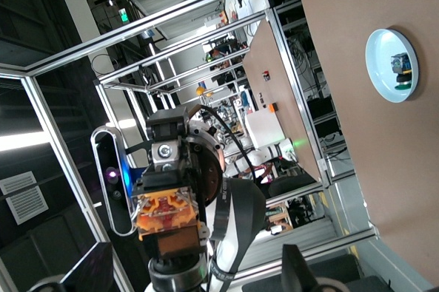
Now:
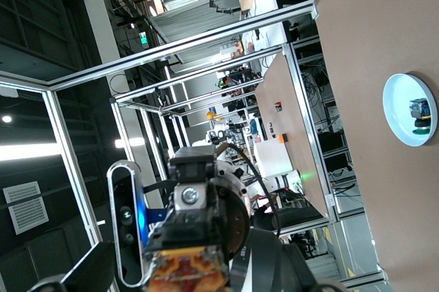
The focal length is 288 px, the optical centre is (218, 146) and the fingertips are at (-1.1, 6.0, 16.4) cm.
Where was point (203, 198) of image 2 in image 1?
[176, 152]
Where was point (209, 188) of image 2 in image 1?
[182, 144]
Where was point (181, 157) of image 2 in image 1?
[154, 119]
